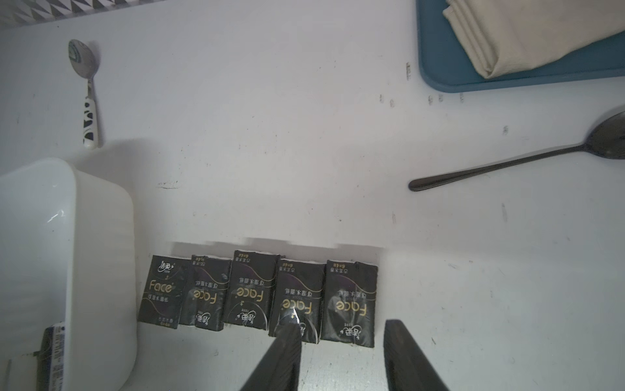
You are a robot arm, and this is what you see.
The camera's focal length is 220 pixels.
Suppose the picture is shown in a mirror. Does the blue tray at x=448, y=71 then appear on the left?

yes

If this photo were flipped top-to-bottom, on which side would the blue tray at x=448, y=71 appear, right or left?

right

